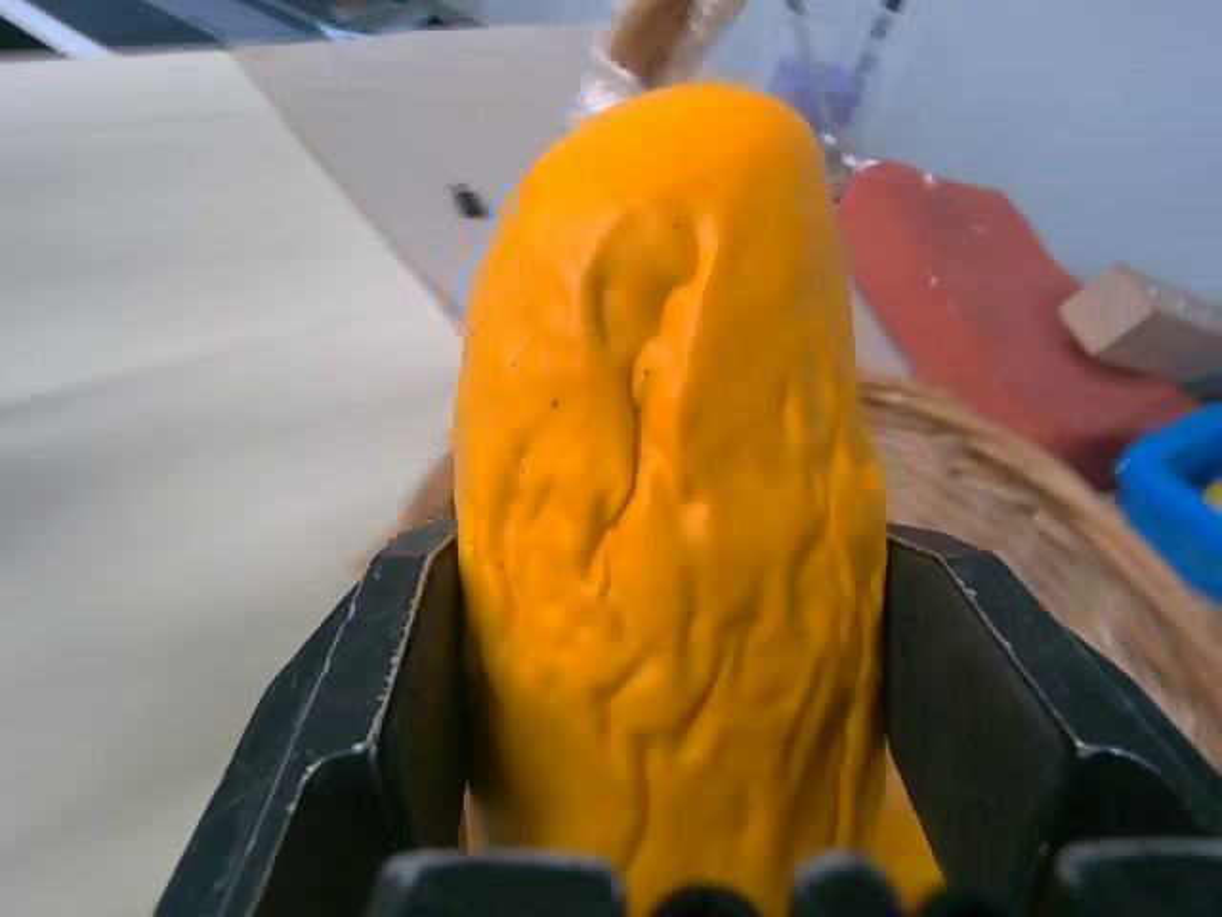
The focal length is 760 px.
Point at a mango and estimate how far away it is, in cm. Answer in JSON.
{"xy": [669, 499], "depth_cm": 7.1}
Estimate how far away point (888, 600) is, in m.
0.085
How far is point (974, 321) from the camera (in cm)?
40.5
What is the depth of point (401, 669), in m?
0.063
